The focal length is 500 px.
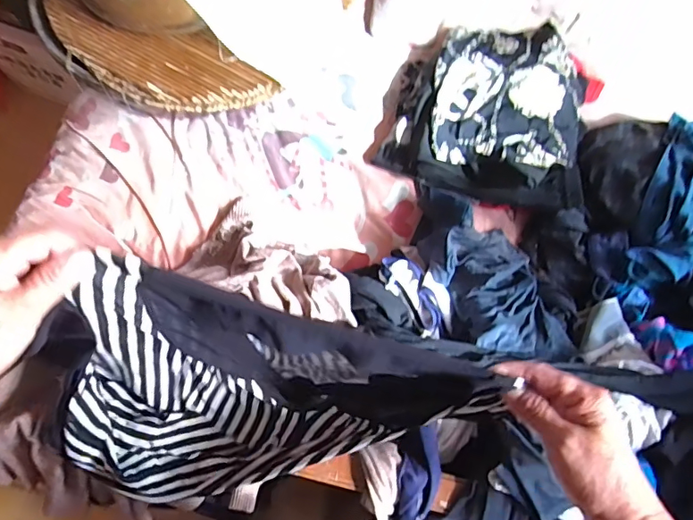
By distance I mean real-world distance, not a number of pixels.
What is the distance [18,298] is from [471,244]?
2.008 feet

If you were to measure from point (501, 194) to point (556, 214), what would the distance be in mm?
94

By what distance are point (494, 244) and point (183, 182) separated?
1.758ft

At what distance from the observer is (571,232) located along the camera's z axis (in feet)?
2.687

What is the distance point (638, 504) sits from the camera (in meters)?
0.326

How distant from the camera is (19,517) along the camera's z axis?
47.76 inches

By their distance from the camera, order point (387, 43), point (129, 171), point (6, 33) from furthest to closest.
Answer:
point (6, 33)
point (387, 43)
point (129, 171)

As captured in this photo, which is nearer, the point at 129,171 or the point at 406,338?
the point at 406,338

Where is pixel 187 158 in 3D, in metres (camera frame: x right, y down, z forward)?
(-0.283, -0.181, 0.896)

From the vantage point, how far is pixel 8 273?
312 mm

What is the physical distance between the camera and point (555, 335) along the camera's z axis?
2.317 ft

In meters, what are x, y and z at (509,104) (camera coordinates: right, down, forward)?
(0.273, -0.261, 0.841)

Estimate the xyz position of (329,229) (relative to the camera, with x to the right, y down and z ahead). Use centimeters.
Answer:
(-2.9, -5.3, 86.6)

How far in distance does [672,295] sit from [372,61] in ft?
2.136

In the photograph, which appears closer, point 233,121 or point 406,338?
point 406,338

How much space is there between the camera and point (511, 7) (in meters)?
1.005

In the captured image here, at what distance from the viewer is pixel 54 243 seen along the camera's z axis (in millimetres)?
328

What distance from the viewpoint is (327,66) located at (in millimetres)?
940

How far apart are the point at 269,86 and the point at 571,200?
0.503m

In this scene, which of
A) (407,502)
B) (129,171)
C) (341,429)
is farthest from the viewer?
(129,171)

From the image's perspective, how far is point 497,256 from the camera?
29.44 inches

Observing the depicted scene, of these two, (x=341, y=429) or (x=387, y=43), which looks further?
(x=387, y=43)

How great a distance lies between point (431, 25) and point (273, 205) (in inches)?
19.26
